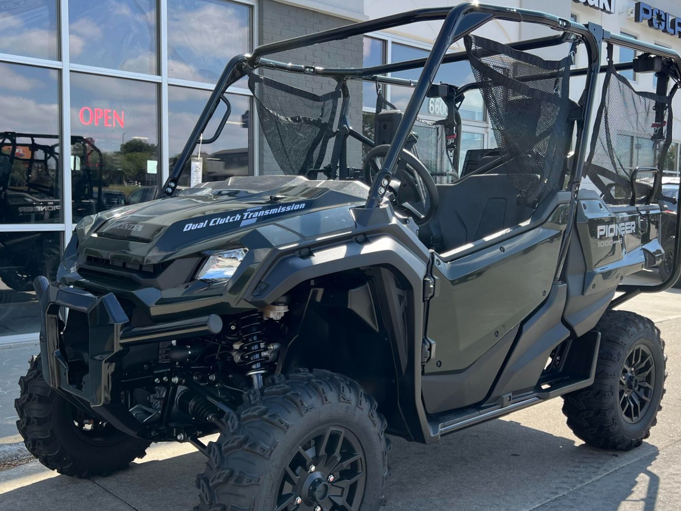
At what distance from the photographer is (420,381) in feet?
9.97

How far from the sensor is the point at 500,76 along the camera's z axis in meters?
3.45

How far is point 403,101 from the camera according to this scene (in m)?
4.63

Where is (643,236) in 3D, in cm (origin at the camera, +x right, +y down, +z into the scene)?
(182, -12, 450)

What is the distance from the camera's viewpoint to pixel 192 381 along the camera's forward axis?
3011mm

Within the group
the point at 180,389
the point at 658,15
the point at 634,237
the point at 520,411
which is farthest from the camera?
the point at 658,15

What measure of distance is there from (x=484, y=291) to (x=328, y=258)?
923 mm

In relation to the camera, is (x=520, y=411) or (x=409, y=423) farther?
(x=520, y=411)

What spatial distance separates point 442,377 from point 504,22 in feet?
30.5

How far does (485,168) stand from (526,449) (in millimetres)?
1656

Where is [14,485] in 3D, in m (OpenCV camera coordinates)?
(-1.63, 1.15, 3.81)

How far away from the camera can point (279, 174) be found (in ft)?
12.4

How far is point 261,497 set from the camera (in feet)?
8.12

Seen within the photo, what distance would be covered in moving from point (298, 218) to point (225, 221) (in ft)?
0.88

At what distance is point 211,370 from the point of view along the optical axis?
3087 mm

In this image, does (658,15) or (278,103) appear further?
(658,15)

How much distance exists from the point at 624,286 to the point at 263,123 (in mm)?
2387

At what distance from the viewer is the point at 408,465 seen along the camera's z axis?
13.3ft

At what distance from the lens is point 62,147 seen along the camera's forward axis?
7.39 meters

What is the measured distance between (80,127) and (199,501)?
5.67 meters

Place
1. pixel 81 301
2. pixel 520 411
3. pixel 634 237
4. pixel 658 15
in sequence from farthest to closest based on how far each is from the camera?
pixel 658 15
pixel 520 411
pixel 634 237
pixel 81 301

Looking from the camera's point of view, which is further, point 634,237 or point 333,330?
point 634,237

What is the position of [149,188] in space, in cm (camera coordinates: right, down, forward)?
(-105, -37, 420)
